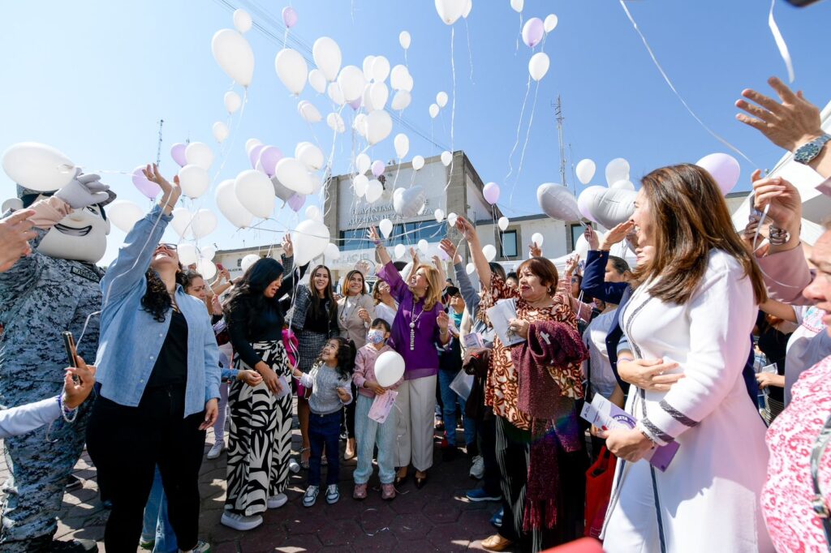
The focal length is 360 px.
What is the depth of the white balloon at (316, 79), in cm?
432.0
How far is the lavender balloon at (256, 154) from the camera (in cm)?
415.6
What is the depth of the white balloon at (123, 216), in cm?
272.5
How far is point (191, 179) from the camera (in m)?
3.029
